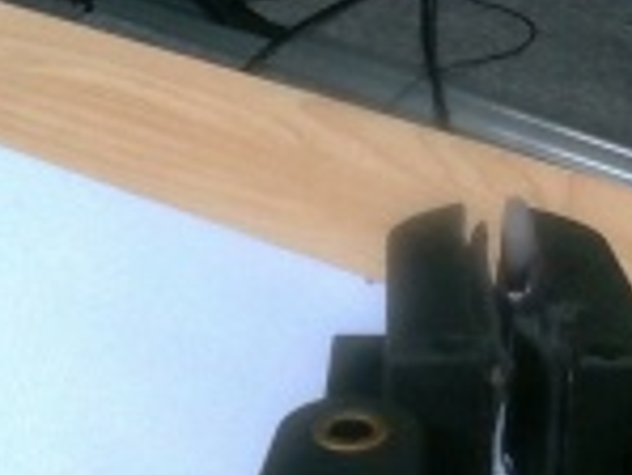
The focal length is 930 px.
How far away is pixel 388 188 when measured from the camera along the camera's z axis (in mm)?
377

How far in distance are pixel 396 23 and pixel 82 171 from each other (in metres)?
1.119

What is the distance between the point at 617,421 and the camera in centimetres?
7.4

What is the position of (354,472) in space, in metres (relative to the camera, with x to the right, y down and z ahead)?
(0.003, 0.017, 0.066)

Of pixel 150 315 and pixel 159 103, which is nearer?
pixel 150 315

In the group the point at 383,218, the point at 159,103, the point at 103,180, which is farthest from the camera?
the point at 159,103

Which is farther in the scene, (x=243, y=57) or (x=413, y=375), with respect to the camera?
(x=243, y=57)

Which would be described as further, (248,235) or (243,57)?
(243,57)

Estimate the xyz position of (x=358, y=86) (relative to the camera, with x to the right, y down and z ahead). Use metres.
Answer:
(0.066, -0.221, 1.359)

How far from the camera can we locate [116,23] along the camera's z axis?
151.0 centimetres

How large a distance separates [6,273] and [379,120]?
166 mm

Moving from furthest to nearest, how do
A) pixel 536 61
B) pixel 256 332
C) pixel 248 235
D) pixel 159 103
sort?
pixel 536 61 → pixel 159 103 → pixel 248 235 → pixel 256 332

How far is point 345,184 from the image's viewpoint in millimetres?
381

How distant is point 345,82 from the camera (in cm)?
137.2

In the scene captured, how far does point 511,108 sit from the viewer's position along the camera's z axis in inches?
51.31

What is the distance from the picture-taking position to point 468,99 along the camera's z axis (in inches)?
52.02

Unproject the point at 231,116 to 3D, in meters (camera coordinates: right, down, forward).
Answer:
(-0.036, -0.054, 0.415)

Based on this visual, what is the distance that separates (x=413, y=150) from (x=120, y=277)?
0.135 m

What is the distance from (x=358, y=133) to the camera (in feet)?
1.315

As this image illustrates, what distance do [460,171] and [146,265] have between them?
0.133 m

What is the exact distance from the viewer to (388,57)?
1402 millimetres

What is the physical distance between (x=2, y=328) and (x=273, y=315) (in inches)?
3.63

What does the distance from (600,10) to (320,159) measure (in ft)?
3.845
